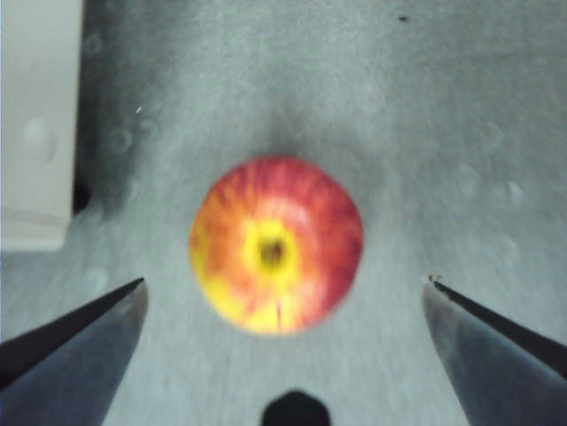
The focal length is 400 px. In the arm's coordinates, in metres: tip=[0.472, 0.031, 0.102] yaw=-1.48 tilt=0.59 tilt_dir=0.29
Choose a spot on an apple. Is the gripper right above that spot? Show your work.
Apple: at (276, 244)
Going straight down, the gripper lands at: (297, 289)
Offset right in the image ≈ -0.008 m
Offset up in the image ≈ 0.018 m
Image right, in the arm's axes = (cos(yaw), sin(yaw)) = (cos(-1.48), sin(-1.48)) = (0.091, -0.996)
Image up, in the arm's axes = (-sin(yaw), cos(yaw)) = (0.996, 0.091)
Move = offset right × image right + offset up × image up = -0.008 × (0.091, -0.996) + 0.018 × (0.996, 0.091) = (0.017, 0.010) m
New position = tip + move = (0.472, 0.031) + (0.017, 0.010) = (0.489, 0.041) m
Distance to move = √(0.017² + 0.010²) = 0.01972 m
Lined up (within 0.02 m)? 0.01972 < 0.02, so yes
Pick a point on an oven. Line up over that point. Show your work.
Oven: at (35, 124)
Going straight down, the gripper lands at: (297, 289)
Offset right in the image ≈ -0.115 m
Offset up in the image ≈ 0.070 m
Image right, in the arm's axes = (cos(yaw), sin(yaw)) = (cos(-1.48), sin(-1.48)) = (0.091, -0.996)
Image up, in the arm's axes = (-sin(yaw), cos(yaw)) = (0.996, 0.091)
Move = offset right × image right + offset up × image up = -0.115 × (0.091, -0.996) + 0.070 × (0.996, 0.091) = (0.059, 0.121) m
New position = tip + move = (0.472, 0.031) + (0.059, 0.121) = (0.531, 0.152) m
Distance to move = √(0.059² + 0.121²) = 0.135 m
Already lined up (within 0.02 m)? 0.135 ≥ 0.02, so no
